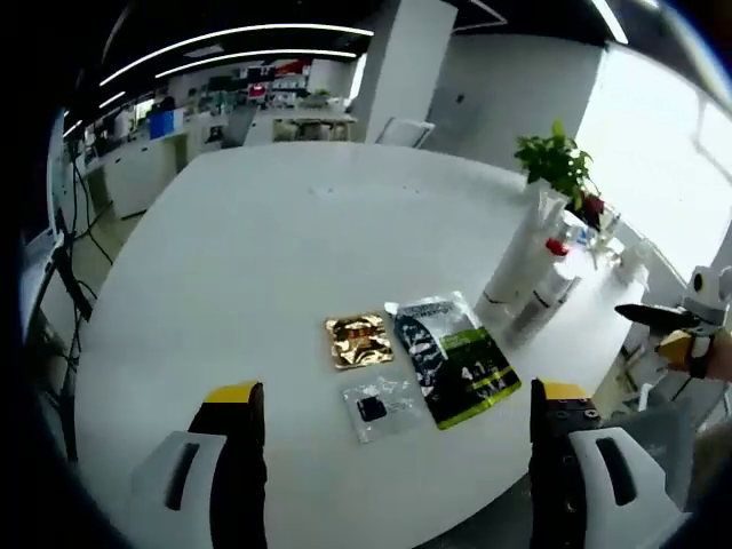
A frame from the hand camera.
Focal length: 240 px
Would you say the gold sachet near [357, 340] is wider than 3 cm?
yes
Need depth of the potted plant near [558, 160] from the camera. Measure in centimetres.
68.3 cm
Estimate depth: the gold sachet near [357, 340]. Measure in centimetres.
24.9 cm
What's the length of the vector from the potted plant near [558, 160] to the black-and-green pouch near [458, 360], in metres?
0.906 m
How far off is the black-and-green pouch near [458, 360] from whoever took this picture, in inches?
9.8 in
